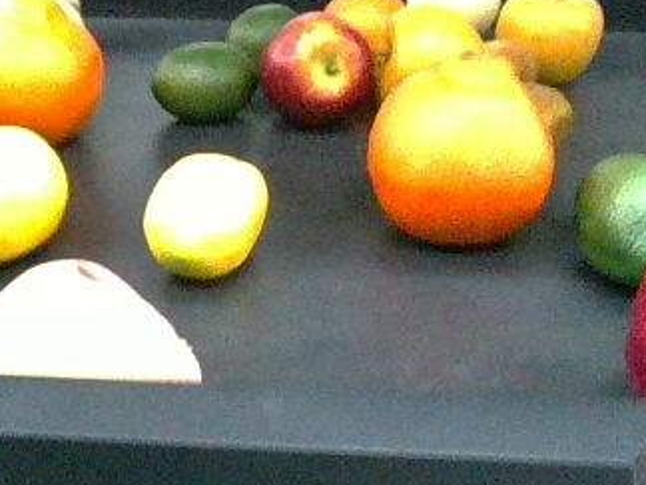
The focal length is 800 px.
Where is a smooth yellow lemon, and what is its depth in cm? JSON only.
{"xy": [204, 214], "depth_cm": 38.2}
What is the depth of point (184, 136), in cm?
57.7
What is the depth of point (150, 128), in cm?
58.8
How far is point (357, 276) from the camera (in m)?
0.405
